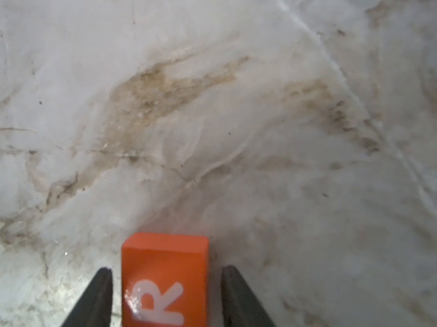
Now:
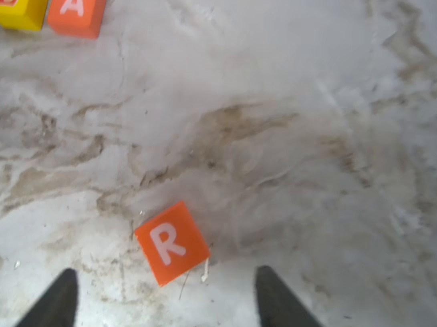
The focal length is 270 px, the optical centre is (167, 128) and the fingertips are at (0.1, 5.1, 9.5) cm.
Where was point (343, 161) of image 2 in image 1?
[330, 116]
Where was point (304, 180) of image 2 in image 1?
[270, 158]
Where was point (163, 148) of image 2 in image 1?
[67, 148]
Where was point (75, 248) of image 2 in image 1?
out of view
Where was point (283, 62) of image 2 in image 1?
out of view
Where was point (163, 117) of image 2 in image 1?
[61, 105]
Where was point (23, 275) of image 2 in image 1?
out of view
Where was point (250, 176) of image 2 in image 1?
[190, 166]
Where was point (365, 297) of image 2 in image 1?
[387, 325]
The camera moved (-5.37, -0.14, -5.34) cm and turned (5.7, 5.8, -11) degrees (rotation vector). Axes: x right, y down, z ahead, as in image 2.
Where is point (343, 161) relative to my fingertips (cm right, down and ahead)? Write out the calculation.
Match in image 1: (330, 116)
Lens distortion: small
Without the rotation = (330, 116) rotated by (-5.7, -5.8, 11) degrees = (293, 170)
Disparity in x = 293 - 343 = -50 px
Pixels from centre = 293 - 167 = 126 px
Depth = (focal length · move right - pixels from centre · move ahead) / disparity = (270 · (-5.37) - 126 · (-5.34)) / (-50) = (-1449.9 - (-672.84)) / (-50) = -777.06 / (-50) = 15.5 cm
Right of the camera ≈ 10.1 cm
Down from the camera ≈ 1.7 cm
From the fingertips = (right, down, depth) - fingertips = (10.1, 1.7, 15.5) - (0.1, 5.1, 9.5) = (10.0, -3.4, 6.0) cm
Between the fingers? no
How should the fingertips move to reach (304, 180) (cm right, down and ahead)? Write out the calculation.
Match in image 1: (270, 158)
Lens distortion: small
Without the rotation = (270, 158) rotated by (-5.7, -5.8, 11) degrees = (232, 200)
Disparity in x = 232 - 304 = -72 px
Pixels from centre = 232 - 167 = 65 px
Depth = (focal length · move right - pixels from centre · move ahead) / disparity = (270 · (-5.37) - 65 · (-5.34)) / (-72) = (-1449.9 - (-347.1)) / (-72) = -1102.8 / (-72) = 15.3 cm
Right of the camera ≈ 7.8 cm
Down from the camera ≈ 2.7 cm
From the fingertips = (right, down, depth) - fingertips = (7.8, 2.7, 15.3) - (0.1, 5.1, 9.5) = (7.7, -2.4, 5.8) cm
Between the fingers? no
